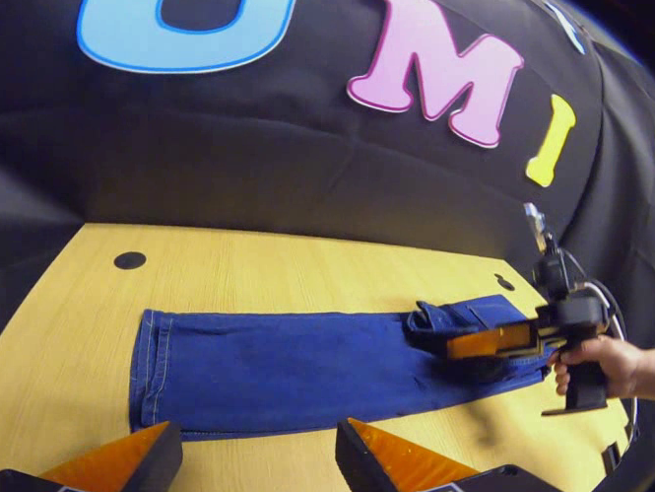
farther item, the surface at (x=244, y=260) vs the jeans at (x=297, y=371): surface at (x=244, y=260)
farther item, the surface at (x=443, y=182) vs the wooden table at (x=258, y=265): surface at (x=443, y=182)
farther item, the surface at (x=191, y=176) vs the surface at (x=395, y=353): surface at (x=191, y=176)
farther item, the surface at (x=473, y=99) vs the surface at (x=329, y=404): surface at (x=473, y=99)
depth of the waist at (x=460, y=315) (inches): 20.5
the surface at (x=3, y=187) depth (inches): 13.0
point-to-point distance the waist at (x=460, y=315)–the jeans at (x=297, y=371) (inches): 13.0
